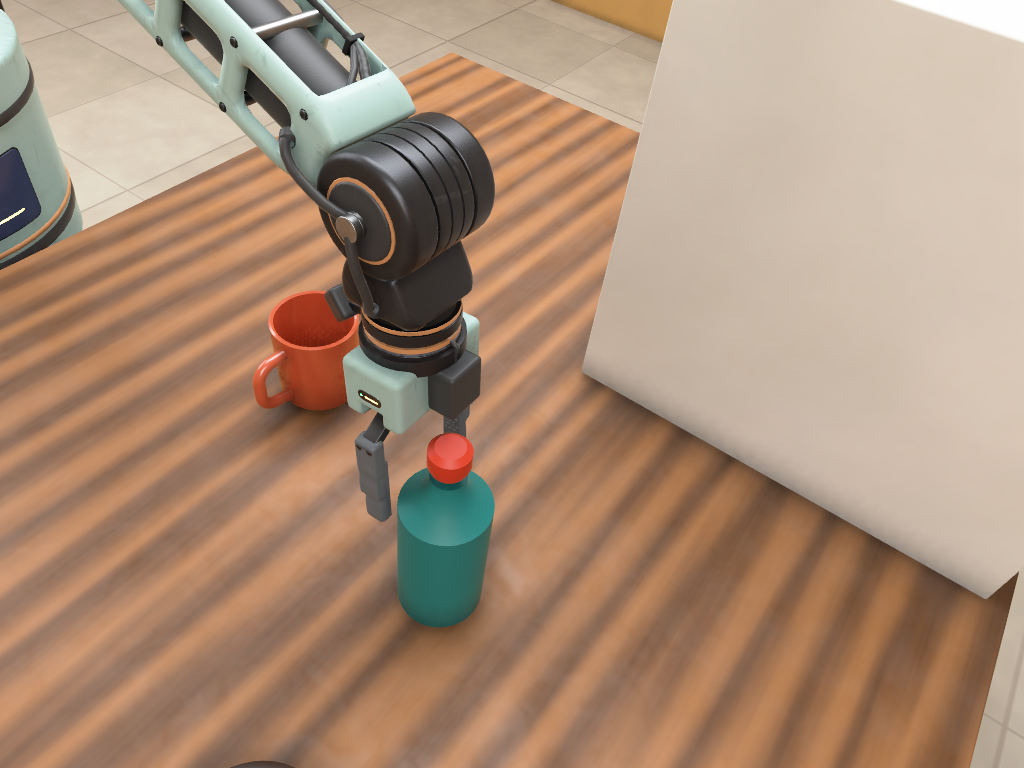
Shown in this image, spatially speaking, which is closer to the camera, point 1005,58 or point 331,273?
point 1005,58

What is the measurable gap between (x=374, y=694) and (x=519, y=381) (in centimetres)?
34.2

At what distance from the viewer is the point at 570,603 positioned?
0.632 metres

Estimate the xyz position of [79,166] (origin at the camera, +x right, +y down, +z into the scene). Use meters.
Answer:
(-1.290, -0.649, 2.310)

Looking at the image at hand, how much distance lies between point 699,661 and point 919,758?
0.170m

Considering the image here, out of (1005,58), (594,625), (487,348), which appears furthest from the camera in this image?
(487,348)

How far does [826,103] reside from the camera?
1.704 ft

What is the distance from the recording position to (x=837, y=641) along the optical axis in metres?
0.634

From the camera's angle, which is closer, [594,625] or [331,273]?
[594,625]

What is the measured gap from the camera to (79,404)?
0.716m

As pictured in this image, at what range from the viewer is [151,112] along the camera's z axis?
255.5 centimetres

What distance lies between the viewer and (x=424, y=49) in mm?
3085

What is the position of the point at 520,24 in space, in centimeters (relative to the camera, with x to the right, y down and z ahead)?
(3.7, -155.4, 334.8)

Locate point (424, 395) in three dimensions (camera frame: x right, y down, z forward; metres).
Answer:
(-0.057, 0.007, 0.501)

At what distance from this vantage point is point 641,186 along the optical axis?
25.23 inches

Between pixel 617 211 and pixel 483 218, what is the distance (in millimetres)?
615

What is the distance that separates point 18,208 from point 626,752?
2.870ft

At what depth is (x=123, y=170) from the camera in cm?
232.0

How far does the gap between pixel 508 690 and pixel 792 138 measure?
1.477 feet

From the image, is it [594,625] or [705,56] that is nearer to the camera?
[705,56]

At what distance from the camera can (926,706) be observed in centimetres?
60.4

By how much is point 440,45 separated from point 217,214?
2484mm

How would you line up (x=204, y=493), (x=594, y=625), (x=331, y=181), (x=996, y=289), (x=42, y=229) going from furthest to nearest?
1. (x=42, y=229)
2. (x=204, y=493)
3. (x=594, y=625)
4. (x=996, y=289)
5. (x=331, y=181)
